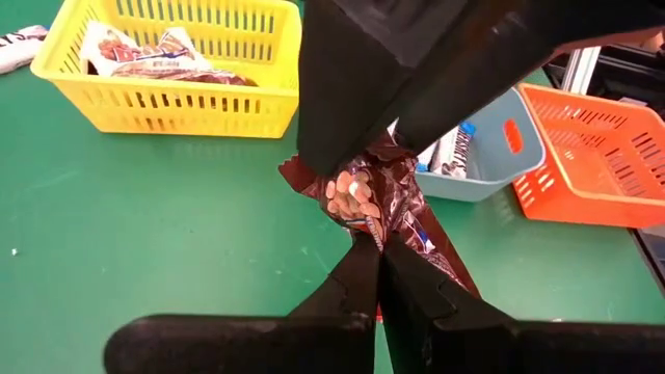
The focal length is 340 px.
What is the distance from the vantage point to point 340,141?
0.243 feet

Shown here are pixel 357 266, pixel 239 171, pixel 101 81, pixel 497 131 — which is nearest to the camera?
pixel 357 266

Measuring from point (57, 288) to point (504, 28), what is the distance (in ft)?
0.747

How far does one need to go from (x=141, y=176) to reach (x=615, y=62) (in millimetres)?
589

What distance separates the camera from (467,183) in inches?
9.19

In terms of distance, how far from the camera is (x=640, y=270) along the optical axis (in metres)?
0.274

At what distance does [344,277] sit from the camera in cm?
7.3

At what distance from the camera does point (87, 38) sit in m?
0.207

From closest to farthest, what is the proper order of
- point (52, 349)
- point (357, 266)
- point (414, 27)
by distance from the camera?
1. point (414, 27)
2. point (357, 266)
3. point (52, 349)

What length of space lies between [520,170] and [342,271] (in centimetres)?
21.4

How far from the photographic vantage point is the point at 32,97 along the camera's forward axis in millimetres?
230

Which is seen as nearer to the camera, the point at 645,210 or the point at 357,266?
the point at 357,266

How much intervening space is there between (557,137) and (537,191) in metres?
0.106

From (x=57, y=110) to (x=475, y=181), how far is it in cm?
29.2

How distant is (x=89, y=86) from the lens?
186 mm

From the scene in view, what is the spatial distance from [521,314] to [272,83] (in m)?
0.259

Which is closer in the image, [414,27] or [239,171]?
[414,27]

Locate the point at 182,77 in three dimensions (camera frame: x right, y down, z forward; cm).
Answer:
(-10.6, -7.8, 23.1)

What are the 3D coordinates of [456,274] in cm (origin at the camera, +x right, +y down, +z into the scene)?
(4.4, 3.0, 12.1)

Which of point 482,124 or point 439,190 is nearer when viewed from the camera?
point 439,190

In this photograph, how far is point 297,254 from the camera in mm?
213

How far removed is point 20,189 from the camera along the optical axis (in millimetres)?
194

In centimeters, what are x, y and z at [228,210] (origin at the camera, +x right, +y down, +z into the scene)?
(-6.9, 1.3, 21.8)
